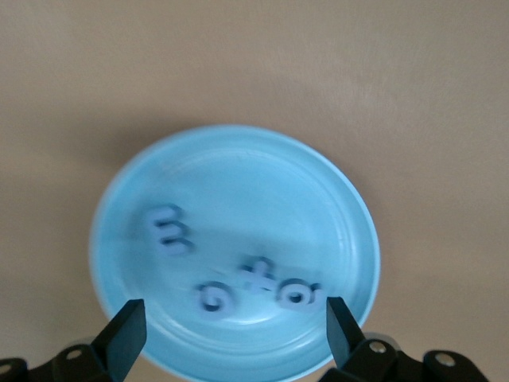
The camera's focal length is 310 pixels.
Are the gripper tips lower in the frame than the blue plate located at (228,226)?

yes

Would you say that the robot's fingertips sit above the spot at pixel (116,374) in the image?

yes

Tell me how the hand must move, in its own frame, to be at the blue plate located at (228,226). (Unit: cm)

0.9 left / 2.8 up / 6.3 forward

